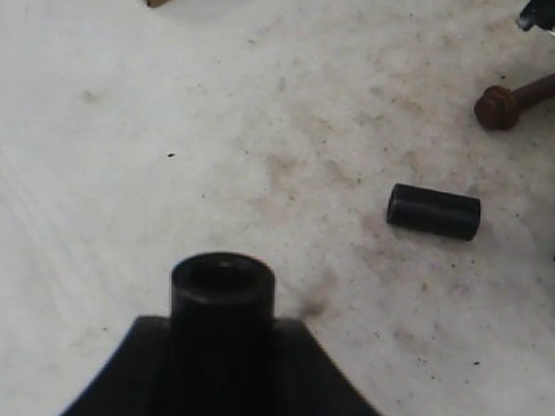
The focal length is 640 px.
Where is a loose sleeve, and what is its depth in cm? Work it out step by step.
Pixel: (432, 212)
Opposite edges: (430, 233), (438, 192)
Size in pixels = sqrt((438 - 430)**2 + (233 - 192)**2) = 42 px
Actual size ~ 1.7 cm
Distance = focal length * actual size / size in pixels = 640 * 1.7 / 42 = 25.9 cm
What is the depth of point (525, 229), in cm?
27.1
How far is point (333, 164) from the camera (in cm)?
29.2
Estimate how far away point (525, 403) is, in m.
0.238
